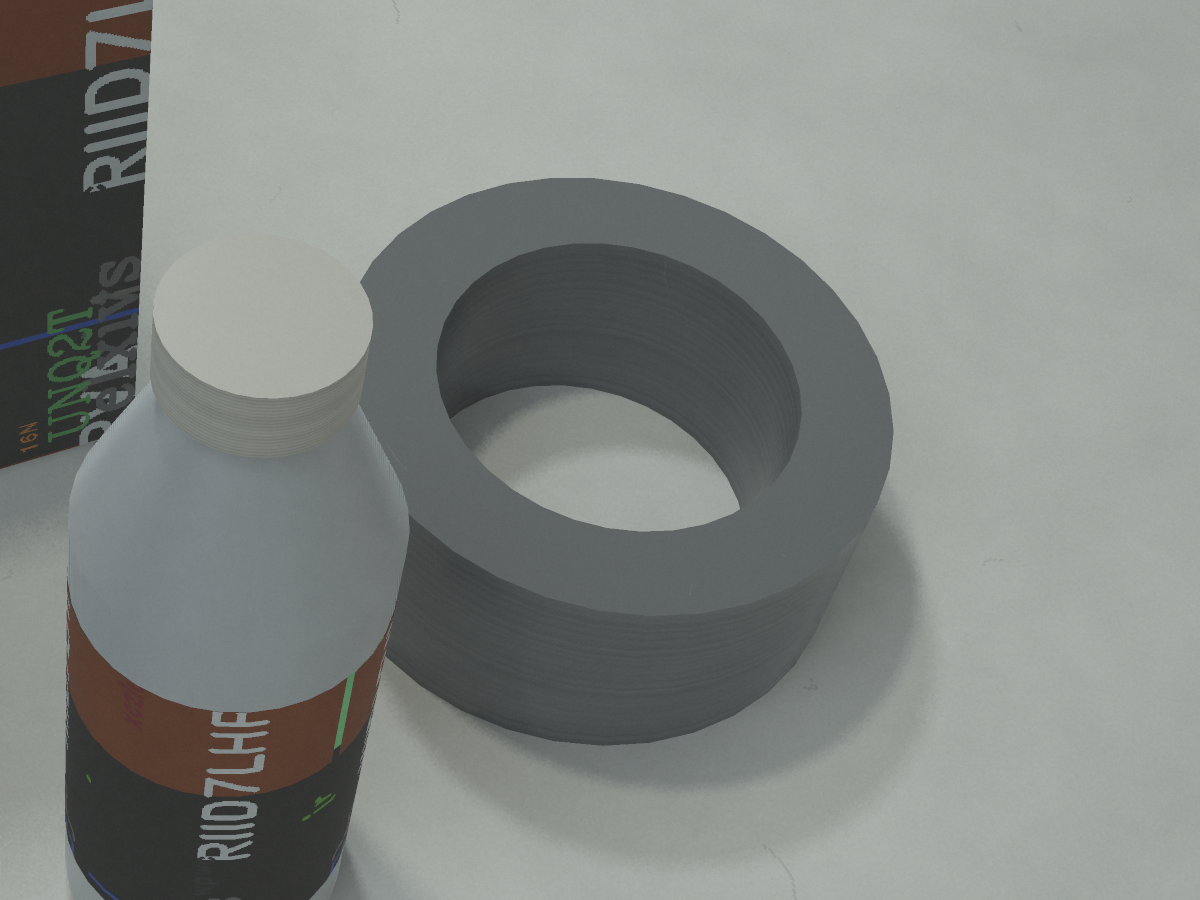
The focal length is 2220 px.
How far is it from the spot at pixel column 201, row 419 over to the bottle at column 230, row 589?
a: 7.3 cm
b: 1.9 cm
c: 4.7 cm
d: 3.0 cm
d
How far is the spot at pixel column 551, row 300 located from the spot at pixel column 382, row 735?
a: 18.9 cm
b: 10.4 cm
b
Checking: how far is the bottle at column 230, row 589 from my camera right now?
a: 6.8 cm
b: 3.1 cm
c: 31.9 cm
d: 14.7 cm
c
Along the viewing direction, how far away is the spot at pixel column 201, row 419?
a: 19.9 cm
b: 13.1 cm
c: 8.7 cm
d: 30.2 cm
d
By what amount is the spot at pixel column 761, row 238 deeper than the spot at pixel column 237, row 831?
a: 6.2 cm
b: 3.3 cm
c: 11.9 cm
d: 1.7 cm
c
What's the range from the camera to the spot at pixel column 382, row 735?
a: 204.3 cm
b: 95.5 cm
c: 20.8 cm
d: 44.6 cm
d
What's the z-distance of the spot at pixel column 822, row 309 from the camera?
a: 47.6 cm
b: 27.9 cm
a
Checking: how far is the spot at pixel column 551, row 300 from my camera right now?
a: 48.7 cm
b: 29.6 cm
a
